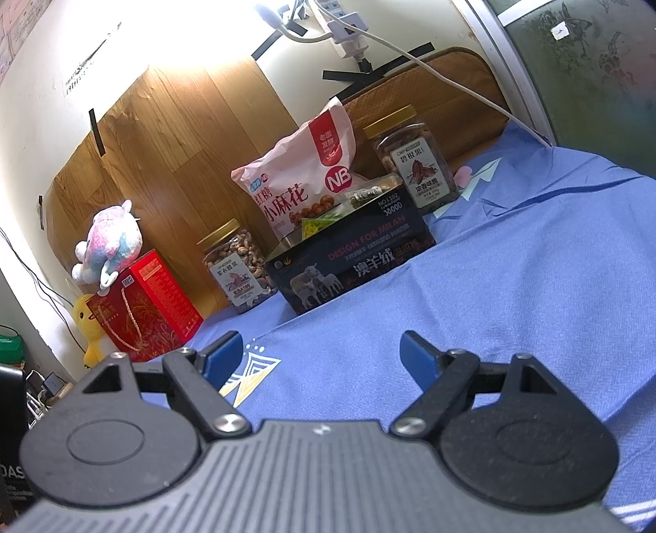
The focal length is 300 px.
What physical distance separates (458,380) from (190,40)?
27.15 inches

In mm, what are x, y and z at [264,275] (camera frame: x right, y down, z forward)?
(-100, 27, 561)

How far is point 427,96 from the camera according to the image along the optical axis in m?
0.470

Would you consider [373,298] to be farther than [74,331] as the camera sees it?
No

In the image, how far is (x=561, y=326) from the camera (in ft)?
0.492

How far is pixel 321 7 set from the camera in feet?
1.182

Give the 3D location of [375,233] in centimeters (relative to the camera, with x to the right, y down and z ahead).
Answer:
(6.6, -3.2, 35.1)

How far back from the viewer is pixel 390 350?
0.239m

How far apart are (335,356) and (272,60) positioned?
1.718 ft

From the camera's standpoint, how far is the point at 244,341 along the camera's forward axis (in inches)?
16.27

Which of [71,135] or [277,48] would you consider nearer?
[277,48]

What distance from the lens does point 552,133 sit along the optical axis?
1.330ft

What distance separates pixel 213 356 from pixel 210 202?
543 mm

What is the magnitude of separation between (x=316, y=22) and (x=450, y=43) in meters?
0.263

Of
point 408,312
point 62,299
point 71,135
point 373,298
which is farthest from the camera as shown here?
point 62,299

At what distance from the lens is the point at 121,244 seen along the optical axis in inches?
20.50

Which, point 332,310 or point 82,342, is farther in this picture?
point 82,342

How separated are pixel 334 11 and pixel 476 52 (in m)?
0.288

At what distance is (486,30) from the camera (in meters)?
0.384

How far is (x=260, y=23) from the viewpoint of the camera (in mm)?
456

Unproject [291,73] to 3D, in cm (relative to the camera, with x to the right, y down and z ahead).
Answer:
(-5.0, -35.1, 49.3)

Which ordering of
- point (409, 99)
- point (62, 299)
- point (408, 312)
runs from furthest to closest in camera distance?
point (62, 299), point (409, 99), point (408, 312)

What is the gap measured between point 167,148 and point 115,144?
0.157m
